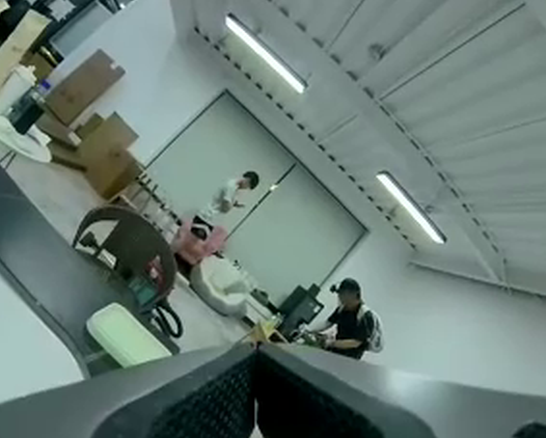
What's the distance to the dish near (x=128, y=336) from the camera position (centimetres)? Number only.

33.9

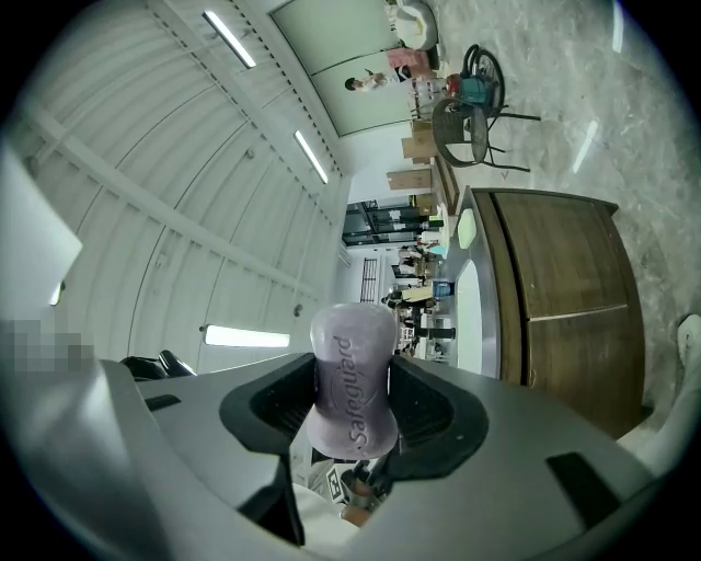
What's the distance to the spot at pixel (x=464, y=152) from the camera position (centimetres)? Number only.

192.6

